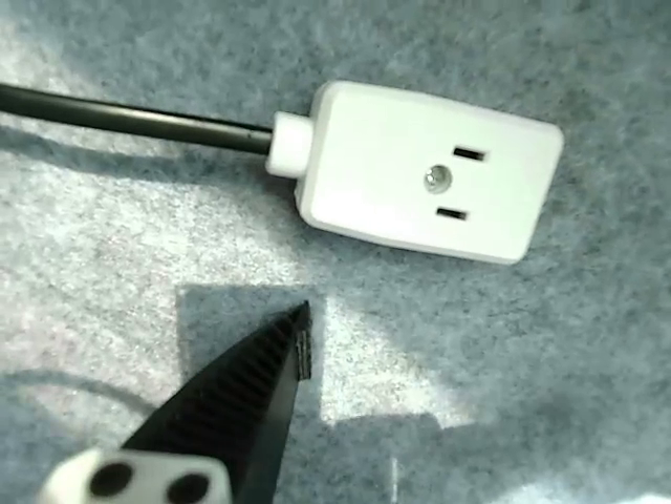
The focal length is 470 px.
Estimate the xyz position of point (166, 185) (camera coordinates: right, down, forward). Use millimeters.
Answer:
(-39, -15, 110)

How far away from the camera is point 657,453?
142mm

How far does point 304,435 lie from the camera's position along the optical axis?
0.436ft

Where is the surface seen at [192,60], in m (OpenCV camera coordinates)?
(-0.031, -0.041, 0.102)

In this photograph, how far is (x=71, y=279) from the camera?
115 mm

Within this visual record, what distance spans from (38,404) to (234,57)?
103mm

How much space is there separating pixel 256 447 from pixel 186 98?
0.074 meters

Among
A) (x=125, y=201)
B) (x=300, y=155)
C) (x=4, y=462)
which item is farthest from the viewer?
(x=4, y=462)

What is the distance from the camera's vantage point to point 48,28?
0.098 metres

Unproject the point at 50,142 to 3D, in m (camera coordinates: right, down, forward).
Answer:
(-0.063, -0.024, 0.105)

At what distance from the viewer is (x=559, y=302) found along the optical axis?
4.91 inches

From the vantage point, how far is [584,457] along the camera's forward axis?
0.140 m

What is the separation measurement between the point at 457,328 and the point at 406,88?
0.062m

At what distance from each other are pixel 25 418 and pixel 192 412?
68mm

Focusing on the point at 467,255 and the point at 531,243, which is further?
the point at 531,243

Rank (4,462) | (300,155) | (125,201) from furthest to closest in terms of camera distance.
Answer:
(4,462)
(125,201)
(300,155)

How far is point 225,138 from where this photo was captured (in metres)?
0.087

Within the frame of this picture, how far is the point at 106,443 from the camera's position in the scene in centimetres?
13.0

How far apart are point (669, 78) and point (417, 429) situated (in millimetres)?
108

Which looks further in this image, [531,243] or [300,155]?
[531,243]

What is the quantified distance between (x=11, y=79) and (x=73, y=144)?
1.8cm

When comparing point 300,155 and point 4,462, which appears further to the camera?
point 4,462

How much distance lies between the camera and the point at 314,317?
122mm
